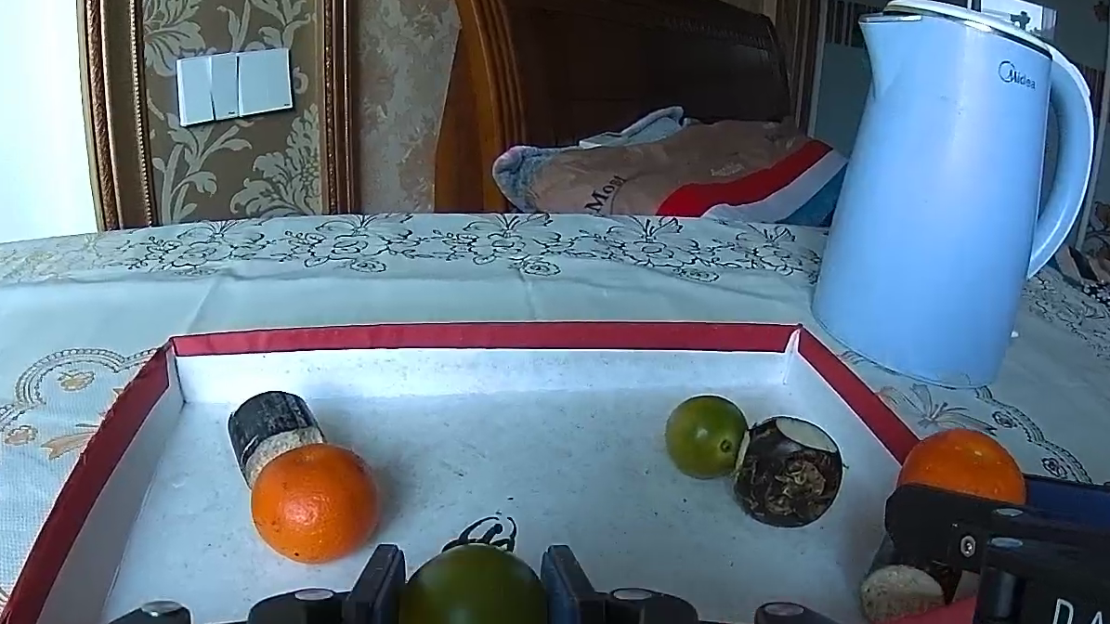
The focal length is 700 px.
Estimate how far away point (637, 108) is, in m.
1.49
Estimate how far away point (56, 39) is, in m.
0.64
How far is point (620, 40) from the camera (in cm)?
140.7
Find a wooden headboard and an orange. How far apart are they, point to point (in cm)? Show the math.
Wooden headboard: pixel (569, 47), depth ≈ 125.8 cm
Orange: pixel (317, 508), depth ≈ 21.5 cm
Gap in the image plane ≈ 76.7 cm
Depth gap = 125.8 − 21.5 = 104.3 cm
Total distance = √(gap in the image plane² + depth gap²) = √(76.7² + 104.3²) = 129.5 cm
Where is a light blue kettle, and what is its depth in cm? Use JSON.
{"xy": [941, 231], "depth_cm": 34.0}
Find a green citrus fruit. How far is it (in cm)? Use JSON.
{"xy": [471, 621], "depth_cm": 13.0}
